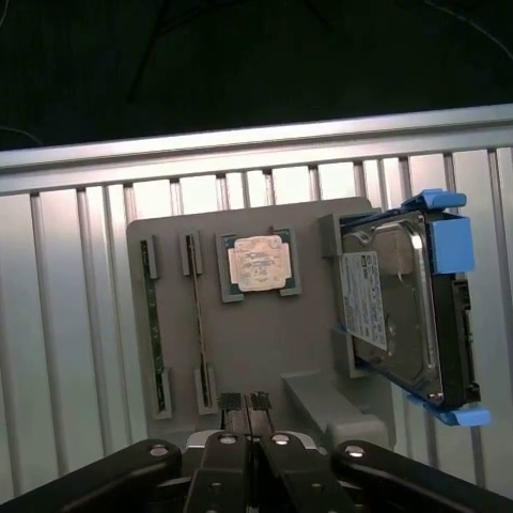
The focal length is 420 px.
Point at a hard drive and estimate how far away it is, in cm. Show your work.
Location: (407, 307)
Endpoints: (399, 212), (415, 395)
Span in pixels = √((415 - 399)² + (395 - 212)²) = 184 px
True span ≈ 10.1 cm
Depth = focal length × true span / span in pixels = 420 × 10.1 / 184 = 23.1 cm
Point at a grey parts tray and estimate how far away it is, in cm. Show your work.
Location: (267, 337)
Endpoints: (138, 336), (337, 315)
Span in pixels = √((337 - 138)² + (336 - 315)²) = 200 px
True span ≈ 16.7 cm
Depth = focal length × true span / span in pixels = 420 × 16.7 / 200 = 35.1 cm
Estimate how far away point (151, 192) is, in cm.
35.8
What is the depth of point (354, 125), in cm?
36.3
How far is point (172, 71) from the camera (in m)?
1.20
